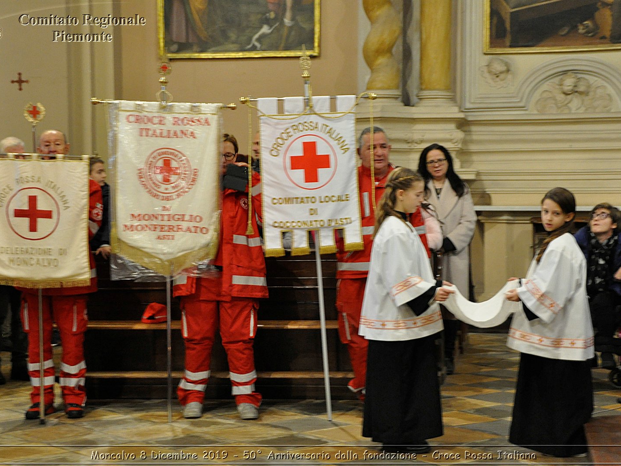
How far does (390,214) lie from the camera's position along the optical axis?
13.6ft

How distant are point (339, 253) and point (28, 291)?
2053 millimetres

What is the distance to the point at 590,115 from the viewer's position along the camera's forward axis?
27.0ft

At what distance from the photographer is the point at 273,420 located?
4790 mm

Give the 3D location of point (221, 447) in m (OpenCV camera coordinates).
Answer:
(-0.50, 1.19, 4.23)

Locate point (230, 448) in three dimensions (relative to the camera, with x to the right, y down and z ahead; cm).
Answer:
(-44, 119, 421)

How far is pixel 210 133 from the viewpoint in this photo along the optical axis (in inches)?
191

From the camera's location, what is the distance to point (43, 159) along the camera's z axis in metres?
4.83

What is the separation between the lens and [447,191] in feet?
19.6

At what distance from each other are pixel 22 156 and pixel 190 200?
1103 millimetres

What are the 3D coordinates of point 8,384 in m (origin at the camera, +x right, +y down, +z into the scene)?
(-2.37, 1.19, 5.97)

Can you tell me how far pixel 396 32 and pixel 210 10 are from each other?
7.22 ft

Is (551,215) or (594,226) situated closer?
(551,215)

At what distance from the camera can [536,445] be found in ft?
13.3

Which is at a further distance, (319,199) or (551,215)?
(319,199)

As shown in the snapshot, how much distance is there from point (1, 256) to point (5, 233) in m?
0.15

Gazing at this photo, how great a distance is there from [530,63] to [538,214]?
1.72 m

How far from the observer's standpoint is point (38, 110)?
502cm

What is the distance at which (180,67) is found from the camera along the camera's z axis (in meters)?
8.90

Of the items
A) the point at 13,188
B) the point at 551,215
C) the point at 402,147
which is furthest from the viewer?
the point at 402,147

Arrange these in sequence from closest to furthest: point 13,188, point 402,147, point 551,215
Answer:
point 551,215 → point 13,188 → point 402,147

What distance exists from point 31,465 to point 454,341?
338 centimetres
